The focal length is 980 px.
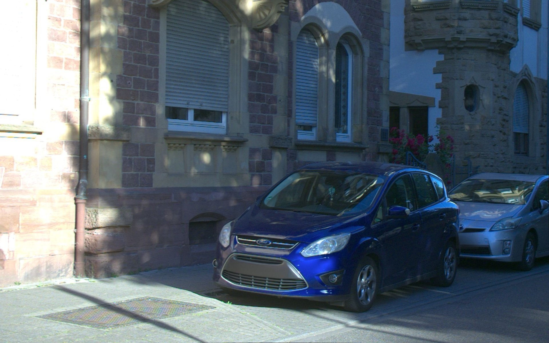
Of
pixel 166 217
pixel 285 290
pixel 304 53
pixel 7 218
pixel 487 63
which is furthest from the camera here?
pixel 487 63

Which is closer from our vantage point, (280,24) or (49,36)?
(49,36)

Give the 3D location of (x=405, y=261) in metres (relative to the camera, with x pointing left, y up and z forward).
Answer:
(-1.55, -1.09, 11.42)

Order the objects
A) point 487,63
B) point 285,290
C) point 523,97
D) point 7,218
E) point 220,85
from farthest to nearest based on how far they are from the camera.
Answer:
point 523,97, point 487,63, point 220,85, point 7,218, point 285,290

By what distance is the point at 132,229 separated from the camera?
12.4 m

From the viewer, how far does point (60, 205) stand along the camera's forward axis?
11851 millimetres

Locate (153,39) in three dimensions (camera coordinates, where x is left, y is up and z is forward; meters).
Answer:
(1.58, 1.69, 12.97)

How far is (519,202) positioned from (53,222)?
30.2 ft

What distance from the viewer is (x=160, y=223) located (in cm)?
1299

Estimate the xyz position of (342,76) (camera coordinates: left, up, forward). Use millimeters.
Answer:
(-1263, 1638, 17690)

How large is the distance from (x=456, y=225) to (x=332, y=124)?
5.01m

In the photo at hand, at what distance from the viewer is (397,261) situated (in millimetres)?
11181

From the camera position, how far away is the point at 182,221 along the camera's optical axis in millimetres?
13432

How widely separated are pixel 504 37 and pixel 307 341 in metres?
16.2

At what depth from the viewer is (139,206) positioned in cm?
1268

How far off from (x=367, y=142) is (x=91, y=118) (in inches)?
300

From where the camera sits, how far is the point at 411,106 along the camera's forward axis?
81.7 feet

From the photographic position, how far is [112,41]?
12286 mm

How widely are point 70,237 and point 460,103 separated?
14.3m

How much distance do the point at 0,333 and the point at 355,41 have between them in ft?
36.0

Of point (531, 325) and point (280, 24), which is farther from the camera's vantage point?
point (280, 24)

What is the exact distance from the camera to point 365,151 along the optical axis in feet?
60.5

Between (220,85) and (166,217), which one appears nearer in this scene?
(166,217)
